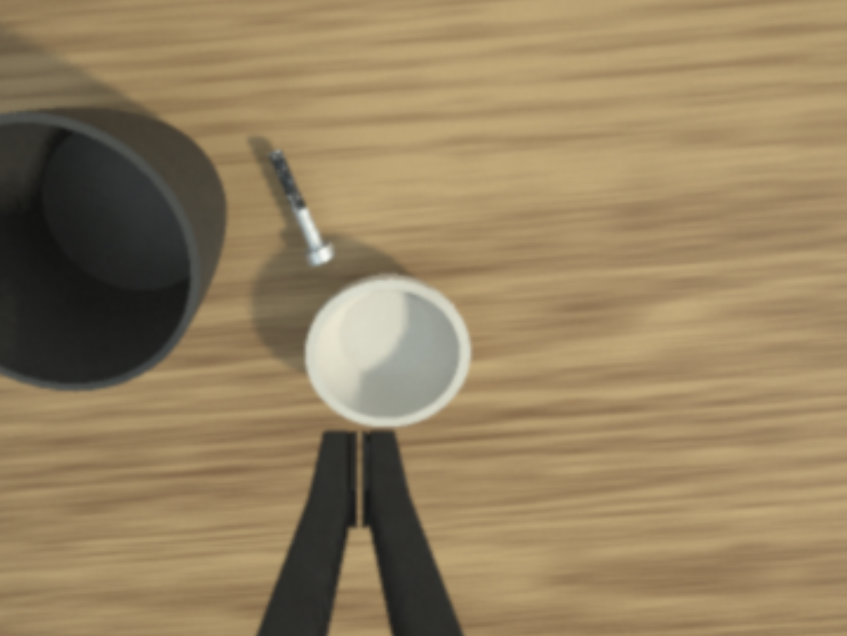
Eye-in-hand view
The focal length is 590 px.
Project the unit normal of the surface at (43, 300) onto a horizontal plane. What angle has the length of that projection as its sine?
84°
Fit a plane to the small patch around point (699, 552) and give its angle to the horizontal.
0°
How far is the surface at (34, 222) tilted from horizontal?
80°
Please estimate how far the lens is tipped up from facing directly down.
25°
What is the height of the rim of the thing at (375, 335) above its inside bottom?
15 millimetres
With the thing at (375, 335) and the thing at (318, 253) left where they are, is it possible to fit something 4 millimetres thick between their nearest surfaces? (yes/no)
yes
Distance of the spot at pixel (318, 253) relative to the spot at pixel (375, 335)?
37 millimetres
